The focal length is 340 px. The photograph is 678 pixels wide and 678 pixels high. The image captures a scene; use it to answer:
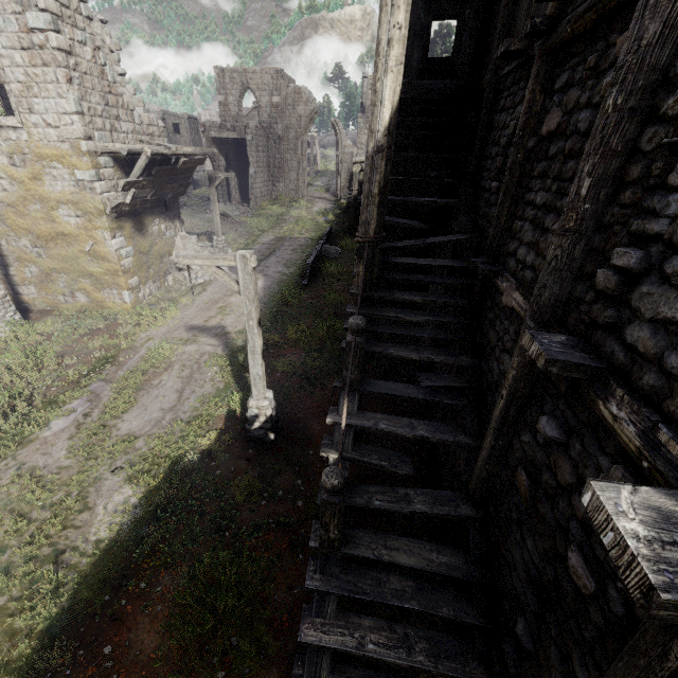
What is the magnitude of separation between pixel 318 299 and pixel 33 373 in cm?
1075

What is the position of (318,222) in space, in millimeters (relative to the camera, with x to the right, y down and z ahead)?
(-1658, -9309, 27203)

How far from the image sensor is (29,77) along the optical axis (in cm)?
1095

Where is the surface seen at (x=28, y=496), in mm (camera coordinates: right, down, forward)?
(-6513, 3296, 7102)

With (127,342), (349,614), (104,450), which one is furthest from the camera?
(127,342)

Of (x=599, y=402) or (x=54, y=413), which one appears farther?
(x=54, y=413)

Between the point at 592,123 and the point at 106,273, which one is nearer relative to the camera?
the point at 592,123

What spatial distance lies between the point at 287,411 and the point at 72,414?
5813 millimetres

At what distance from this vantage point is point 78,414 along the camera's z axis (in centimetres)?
926

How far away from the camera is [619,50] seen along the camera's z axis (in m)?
2.88

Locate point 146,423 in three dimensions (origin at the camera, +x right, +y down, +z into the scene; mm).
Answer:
(-5127, 2246, 9039)

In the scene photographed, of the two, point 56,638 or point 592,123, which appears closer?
point 592,123

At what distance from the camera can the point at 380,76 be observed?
15.7ft

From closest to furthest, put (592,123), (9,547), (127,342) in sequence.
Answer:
(592,123) < (9,547) < (127,342)

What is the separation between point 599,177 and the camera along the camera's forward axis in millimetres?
2783

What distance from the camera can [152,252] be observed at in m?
16.0

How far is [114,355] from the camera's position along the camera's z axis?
11898 millimetres

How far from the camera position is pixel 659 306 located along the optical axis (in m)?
2.16

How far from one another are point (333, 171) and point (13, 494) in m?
49.3

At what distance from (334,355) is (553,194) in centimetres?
915

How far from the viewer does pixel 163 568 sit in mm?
6145

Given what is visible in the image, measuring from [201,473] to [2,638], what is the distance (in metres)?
3.62

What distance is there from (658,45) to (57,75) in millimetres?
15498
